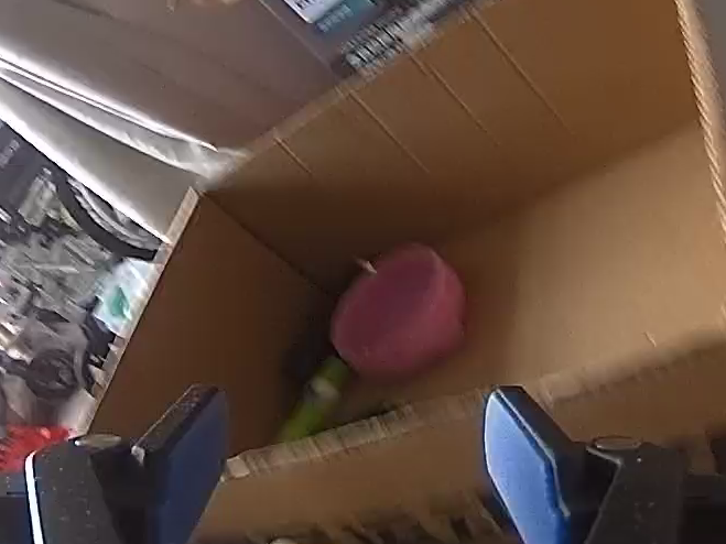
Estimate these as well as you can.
1. Quick check: the pink bowl wider than 4 cm? Reply YES or NO.
YES
2. I want to know how far the pink bowl is from the camera. (in cm)
43.1
